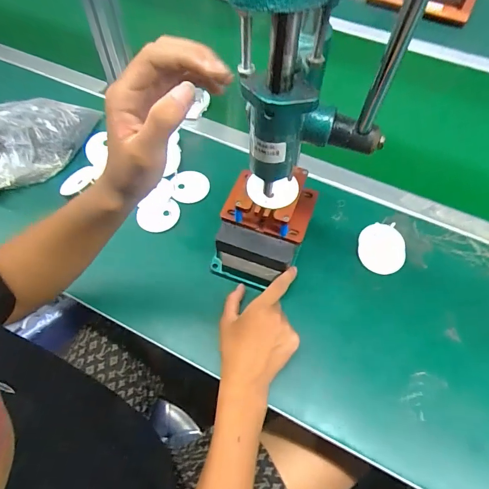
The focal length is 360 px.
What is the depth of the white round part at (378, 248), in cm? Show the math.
Endpoints: (381, 223), (381, 275)
True size ~ 7.5 cm
Size in the image = 275 - 223 = 52 px
Distance from the camera = focal length * true size / size in the image = 360 * 7.5 / 52 = 51.9 cm
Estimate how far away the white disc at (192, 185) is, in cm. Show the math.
Endpoints: (171, 187), (210, 187)
True size ~ 6.3 cm
Size in the image = 210 - 171 = 39 px
Distance from the camera = focal length * true size / size in the image = 360 * 6.3 / 39 = 58.2 cm
